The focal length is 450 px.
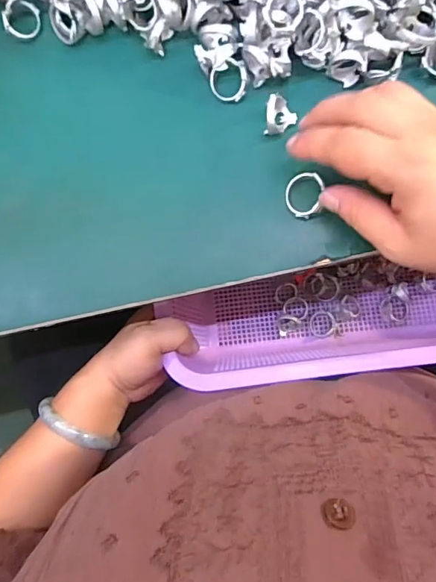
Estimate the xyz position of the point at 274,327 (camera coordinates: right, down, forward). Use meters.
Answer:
(0.053, 0.035, 0.423)

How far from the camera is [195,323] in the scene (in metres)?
0.427

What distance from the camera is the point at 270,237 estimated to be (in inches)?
11.54

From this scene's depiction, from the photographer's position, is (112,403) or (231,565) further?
(112,403)

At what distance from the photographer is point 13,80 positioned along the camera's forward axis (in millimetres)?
311

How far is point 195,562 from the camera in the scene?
0.173 meters

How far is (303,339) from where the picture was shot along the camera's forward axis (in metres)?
0.421

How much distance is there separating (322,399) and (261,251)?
10.0 centimetres

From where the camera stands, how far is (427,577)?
164mm

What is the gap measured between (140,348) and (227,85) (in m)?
0.189

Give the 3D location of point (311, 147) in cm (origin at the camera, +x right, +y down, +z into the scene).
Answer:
(5.0, -7.7, 24.6)

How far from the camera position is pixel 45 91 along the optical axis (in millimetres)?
311

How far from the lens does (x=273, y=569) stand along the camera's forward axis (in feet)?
0.565

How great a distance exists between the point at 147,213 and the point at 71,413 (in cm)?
15.9

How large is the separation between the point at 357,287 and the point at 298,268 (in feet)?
0.493

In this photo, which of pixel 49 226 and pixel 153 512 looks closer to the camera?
pixel 153 512

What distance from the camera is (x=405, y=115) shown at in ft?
0.739

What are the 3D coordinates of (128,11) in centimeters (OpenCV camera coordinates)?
(-5.7, -17.6, 29.0)

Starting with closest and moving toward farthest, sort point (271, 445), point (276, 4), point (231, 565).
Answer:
point (231, 565), point (271, 445), point (276, 4)

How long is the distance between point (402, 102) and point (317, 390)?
6.44 inches

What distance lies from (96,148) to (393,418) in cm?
25.2

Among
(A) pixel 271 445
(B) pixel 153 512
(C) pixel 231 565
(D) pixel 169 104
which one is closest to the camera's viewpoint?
(C) pixel 231 565

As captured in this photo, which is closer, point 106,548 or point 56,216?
point 106,548
